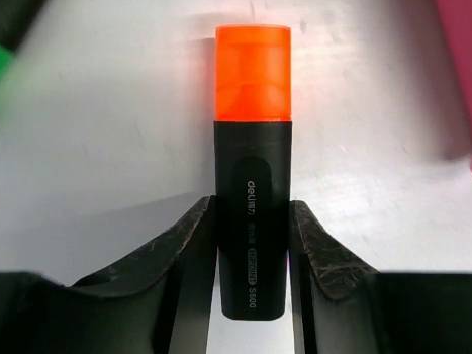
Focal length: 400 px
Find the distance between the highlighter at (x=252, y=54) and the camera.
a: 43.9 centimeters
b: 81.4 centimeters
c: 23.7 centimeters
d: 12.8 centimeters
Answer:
d: 12.8 centimeters
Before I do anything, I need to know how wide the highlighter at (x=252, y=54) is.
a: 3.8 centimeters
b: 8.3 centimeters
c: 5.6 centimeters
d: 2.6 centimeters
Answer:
d: 2.6 centimeters
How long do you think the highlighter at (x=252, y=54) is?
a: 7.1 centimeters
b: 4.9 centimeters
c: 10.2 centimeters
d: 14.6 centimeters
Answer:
c: 10.2 centimeters
